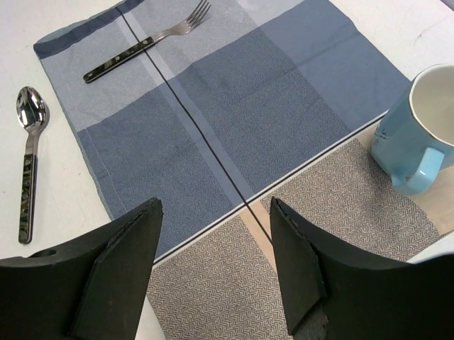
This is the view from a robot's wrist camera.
Q1. if the hand moves 46 mm straight ahead, does it still fall short of the cup at (413,137)
A1. Yes.

Q2. Quick one: fingertip distance to the shiny spoon at (30,105), in mm?
A2. 364

Q3. How far forward must the end effector still travel before its fingertips come level with the fork at (186,26), in mm?
A3. 354

Q4. Relative to the gripper, how far over to the left or right is the cup at (413,137), in mm?
A4. 167 to the right

Q5. Say whether the handle at (147,42) is less than 520 mm from the pincer tips.
A5. Yes.

Q6. Which side of the fingers is the fork at (186,26) on, and how far over, in mm?
A6. 57 to the left

